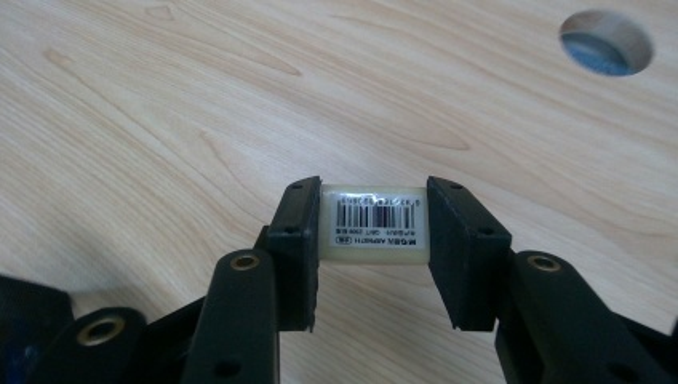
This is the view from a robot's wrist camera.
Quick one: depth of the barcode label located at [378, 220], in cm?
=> Maybe 10.3 cm.
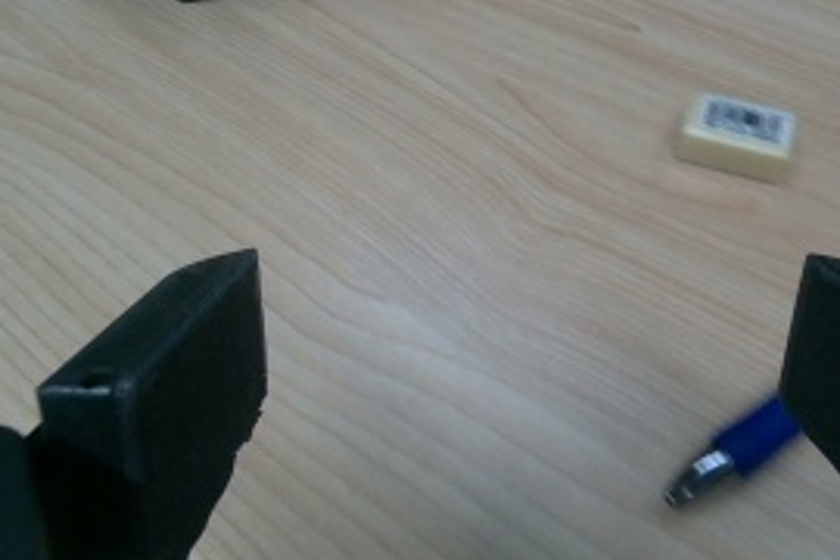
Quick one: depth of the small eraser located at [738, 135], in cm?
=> Maybe 20.6 cm.
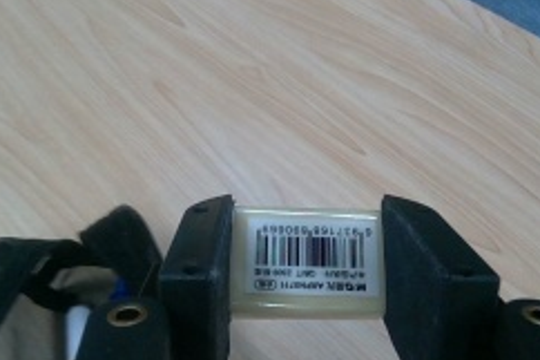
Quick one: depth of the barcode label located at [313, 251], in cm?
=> Maybe 10.5 cm.
